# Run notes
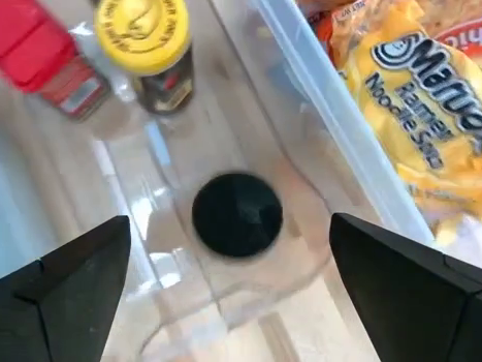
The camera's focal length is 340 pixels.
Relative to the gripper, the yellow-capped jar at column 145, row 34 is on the left.
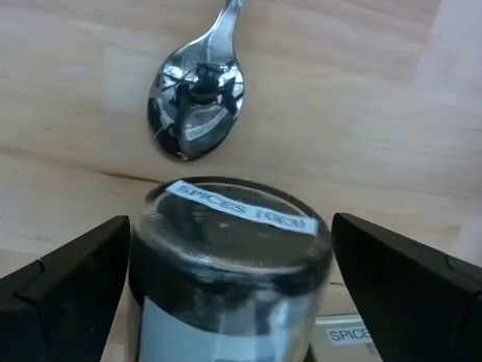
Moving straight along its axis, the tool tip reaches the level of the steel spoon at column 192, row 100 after 2.0 cm.
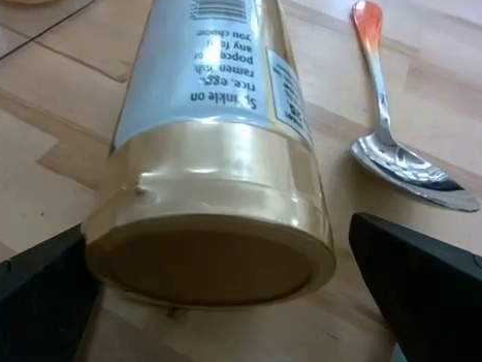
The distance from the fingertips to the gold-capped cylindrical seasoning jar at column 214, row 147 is 4.5 cm.
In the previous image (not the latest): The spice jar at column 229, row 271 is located 3.4 cm from the end effector's fingertips.
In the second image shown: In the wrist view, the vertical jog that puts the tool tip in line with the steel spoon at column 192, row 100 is 4.0 cm up.
